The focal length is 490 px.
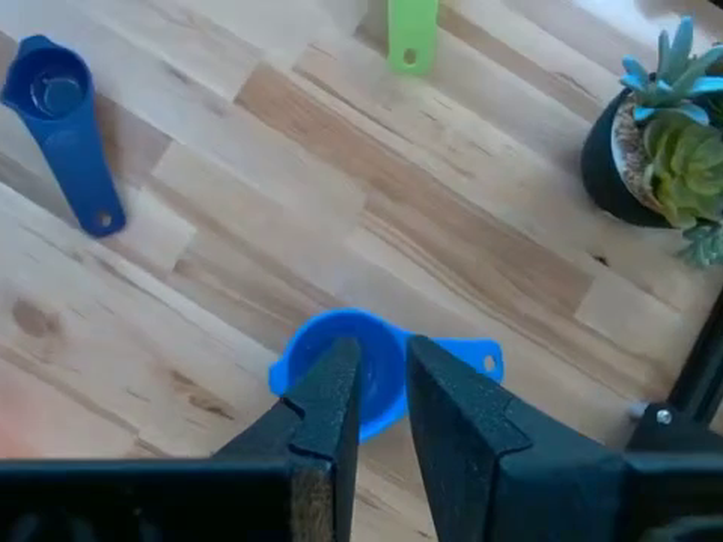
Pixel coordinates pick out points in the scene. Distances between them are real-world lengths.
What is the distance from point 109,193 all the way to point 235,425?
17.6 centimetres

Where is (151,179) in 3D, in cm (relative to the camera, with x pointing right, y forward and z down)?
(-14.6, 33.1, -6.3)

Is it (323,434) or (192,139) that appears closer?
(323,434)

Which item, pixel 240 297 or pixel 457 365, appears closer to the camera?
pixel 457 365

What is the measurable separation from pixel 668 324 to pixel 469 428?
0.37m

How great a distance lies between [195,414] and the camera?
1.050 ft

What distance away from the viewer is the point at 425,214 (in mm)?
353

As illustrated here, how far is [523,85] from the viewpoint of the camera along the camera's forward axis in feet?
1.22

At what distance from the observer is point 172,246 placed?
329 mm

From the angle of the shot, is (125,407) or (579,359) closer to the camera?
(125,407)

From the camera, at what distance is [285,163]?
13.54 inches

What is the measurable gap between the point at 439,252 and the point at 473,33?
0.17m

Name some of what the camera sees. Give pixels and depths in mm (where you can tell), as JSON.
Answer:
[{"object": "handle", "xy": [470, 357]}, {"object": "blue measuring cup", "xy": [380, 368], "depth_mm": 301}]

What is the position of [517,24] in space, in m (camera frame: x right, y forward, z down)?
(0.118, 0.376, -0.188)

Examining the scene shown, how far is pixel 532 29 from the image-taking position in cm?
37.7

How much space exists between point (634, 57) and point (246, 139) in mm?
305

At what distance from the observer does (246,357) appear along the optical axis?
328 millimetres

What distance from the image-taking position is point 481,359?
0.31 metres
